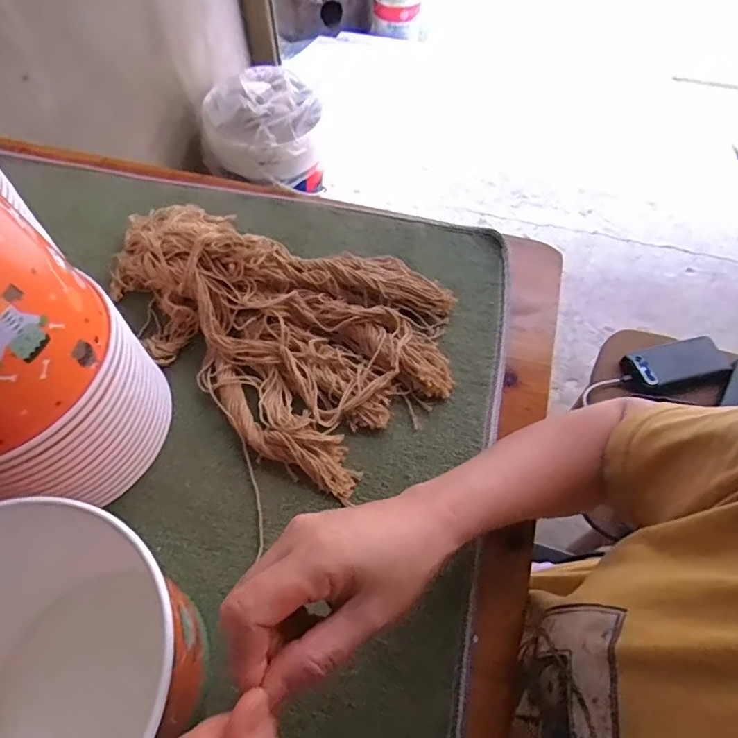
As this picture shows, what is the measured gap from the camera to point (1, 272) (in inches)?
9.82

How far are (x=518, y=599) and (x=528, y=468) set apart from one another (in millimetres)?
118

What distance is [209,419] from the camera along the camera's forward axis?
42.6 cm

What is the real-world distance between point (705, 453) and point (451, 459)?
0.18 meters

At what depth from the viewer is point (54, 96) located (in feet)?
2.78

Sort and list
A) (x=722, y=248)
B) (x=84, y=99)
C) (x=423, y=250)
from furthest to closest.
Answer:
1. (x=722, y=248)
2. (x=84, y=99)
3. (x=423, y=250)

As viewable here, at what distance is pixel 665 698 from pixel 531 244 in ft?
1.43

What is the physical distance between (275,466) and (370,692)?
174mm

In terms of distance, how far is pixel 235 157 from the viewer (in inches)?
46.18

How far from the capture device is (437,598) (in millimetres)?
364

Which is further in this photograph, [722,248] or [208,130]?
[722,248]

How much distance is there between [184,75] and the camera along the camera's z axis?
1.18 metres

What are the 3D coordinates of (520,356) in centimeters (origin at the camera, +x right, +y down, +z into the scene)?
(14.4, -1.2, 46.9)

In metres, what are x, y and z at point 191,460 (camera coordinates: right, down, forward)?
(-0.148, 0.076, 0.409)

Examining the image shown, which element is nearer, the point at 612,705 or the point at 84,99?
the point at 612,705

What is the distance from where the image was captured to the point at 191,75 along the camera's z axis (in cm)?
120.5

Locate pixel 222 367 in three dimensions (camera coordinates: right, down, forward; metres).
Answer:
(-0.131, -0.002, 0.441)

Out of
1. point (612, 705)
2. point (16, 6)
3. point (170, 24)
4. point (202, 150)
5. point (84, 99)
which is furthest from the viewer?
point (202, 150)

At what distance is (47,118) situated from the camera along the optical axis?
0.84 metres

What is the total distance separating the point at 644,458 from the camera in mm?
317

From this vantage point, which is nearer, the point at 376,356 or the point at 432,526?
the point at 432,526

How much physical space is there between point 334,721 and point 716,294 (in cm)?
150.9

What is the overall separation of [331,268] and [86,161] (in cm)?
37.9
